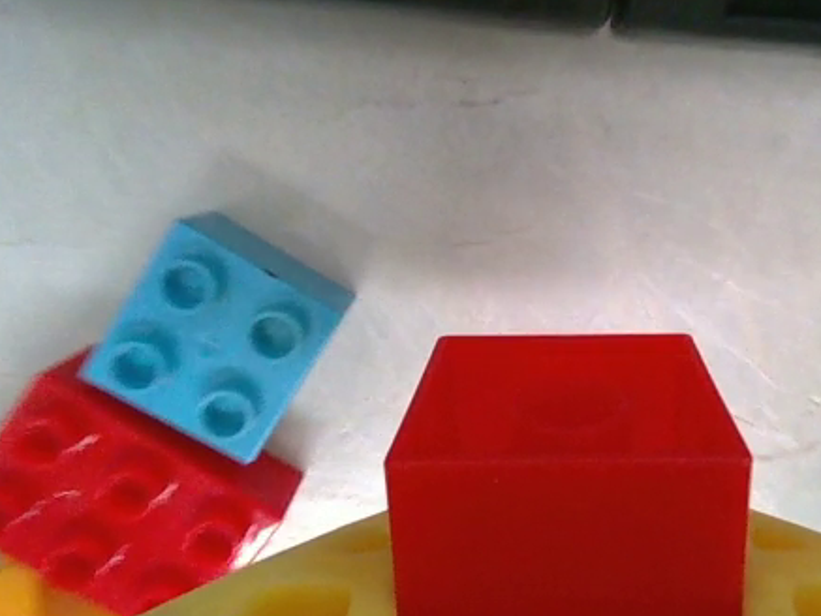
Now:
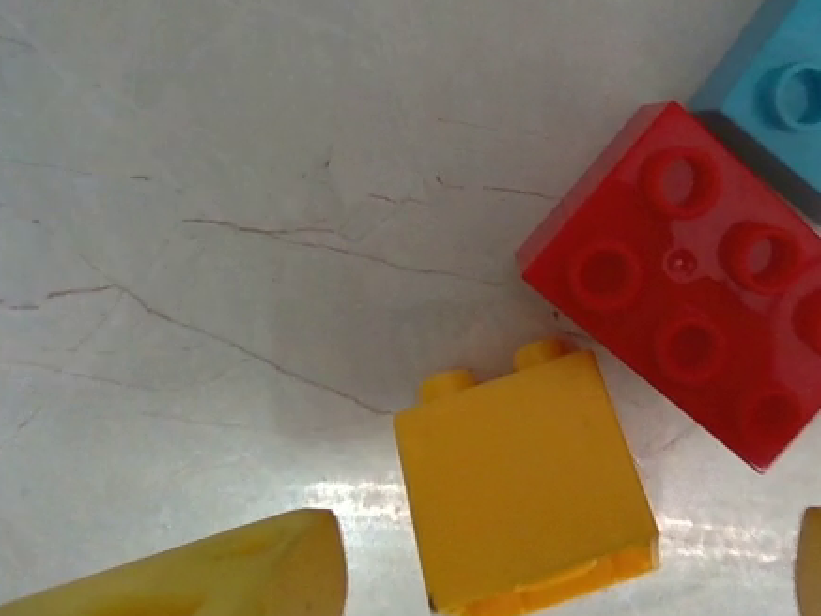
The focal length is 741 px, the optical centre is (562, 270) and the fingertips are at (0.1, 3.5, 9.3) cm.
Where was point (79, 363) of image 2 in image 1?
out of view
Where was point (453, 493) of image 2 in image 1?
out of view
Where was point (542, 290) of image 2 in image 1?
out of view
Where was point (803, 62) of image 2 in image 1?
[148, 335]
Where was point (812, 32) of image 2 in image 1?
[153, 311]
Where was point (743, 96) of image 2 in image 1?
[101, 365]
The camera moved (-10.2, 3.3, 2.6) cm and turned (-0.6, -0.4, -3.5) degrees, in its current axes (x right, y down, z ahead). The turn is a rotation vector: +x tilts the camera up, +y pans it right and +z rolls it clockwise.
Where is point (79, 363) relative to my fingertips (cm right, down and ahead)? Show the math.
Match in image 1: out of view, so can't triangulate
Estimated depth ≈ 11.5 cm
Right of the camera = (x - centre x) · depth / focal length = (79 - 562) · 11.5 / 741 = -7.5 cm
Down from the camera = (y - centre y) · depth / focal length = (363 - 270) · 11.5 / 741 = 1.4 cm
Offset = (right, down, depth) - fingertips = (-7.5, 1.4, 11.5) - (0.1, 3.5, 9.3) = (-7.6, -2.1, 2.2) cm
If I closed now, would that point be between the fingertips? no
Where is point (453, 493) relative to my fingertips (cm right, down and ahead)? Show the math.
Match in image 1: out of view, so can't triangulate
Estimated depth ≈ 10.2 cm
Right of the camera = (x - centre x) · depth / focal length = (453 - 562) · 10.2 / 741 = -1.5 cm
Down from the camera = (y - centre y) · depth / focal length = (493 - 270) · 10.2 / 741 = 3.1 cm
Offset = (right, down, depth) - fingertips = (-1.5, 3.1, 10.2) - (0.1, 3.5, 9.3) = (-1.6, -0.4, 0.9) cm
If I closed now, would that point be between the fingertips? maybe
